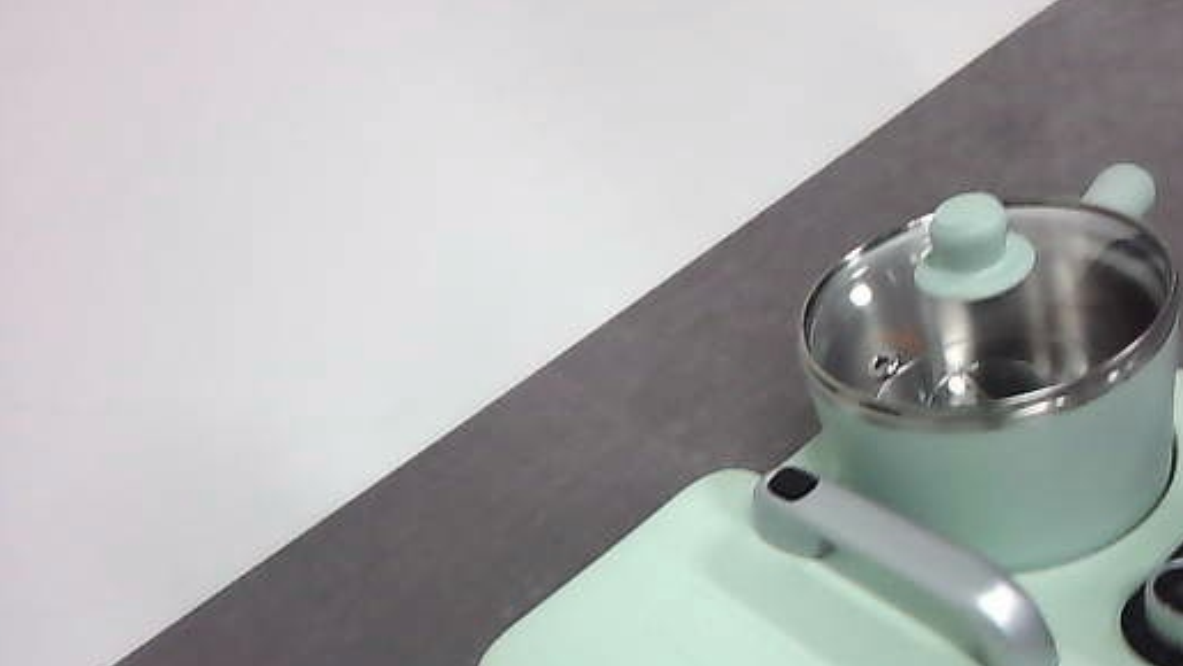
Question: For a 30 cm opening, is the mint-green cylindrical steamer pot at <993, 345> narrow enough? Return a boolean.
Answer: true

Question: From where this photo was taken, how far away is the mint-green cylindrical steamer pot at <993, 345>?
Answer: 17.2 in

